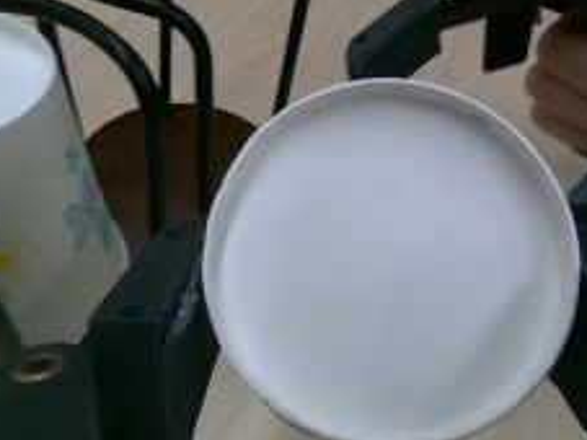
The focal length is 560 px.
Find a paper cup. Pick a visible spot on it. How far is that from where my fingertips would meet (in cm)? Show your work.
Where the fingertips would meet: at (369, 257), depth: about 11.4 cm
Paper cup: at (391, 257), depth: about 8.0 cm
Forward = object depth - fingertip depth = 8.0 - 11.4 = -3.4 cm
Right of the fingertips: about 0.0 cm
Down from the fingertips: about -0.2 cm
Straight-line distance = sqrt(forward^2 + right^2 + down^2) = sqrt((-3.4)^2 + 0.0^2 + (-0.2)^2) = 3.4 cm
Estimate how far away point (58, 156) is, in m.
0.136
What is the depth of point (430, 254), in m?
0.080
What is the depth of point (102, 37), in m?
0.152
